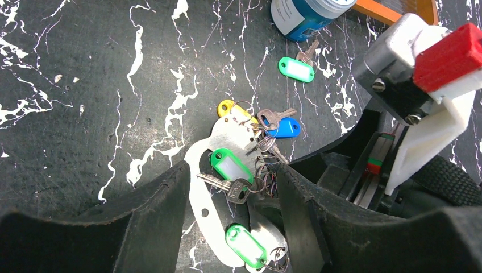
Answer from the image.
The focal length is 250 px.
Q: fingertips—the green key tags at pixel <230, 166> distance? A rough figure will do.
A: ~8 cm
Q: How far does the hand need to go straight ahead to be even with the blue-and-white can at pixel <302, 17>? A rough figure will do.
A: ~18 cm
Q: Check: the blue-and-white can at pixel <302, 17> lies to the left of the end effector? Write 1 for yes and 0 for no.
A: 0
